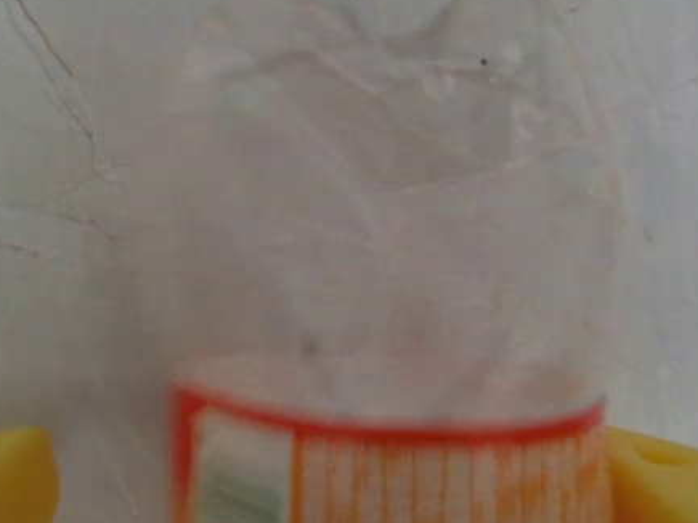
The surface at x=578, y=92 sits 123 mm from the camera.
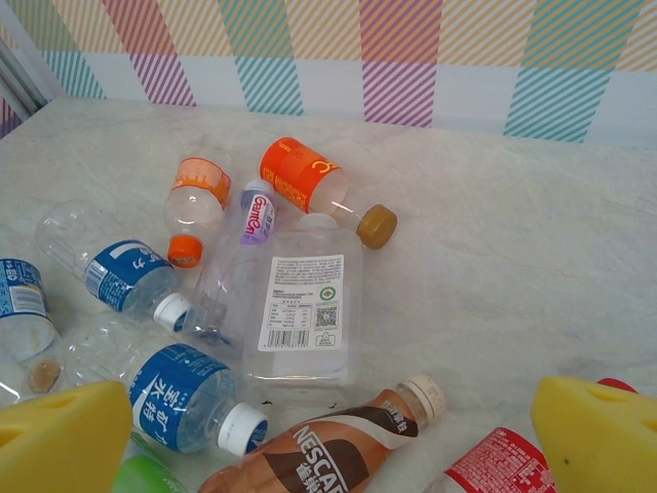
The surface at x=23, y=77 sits 677 mm from the camera.
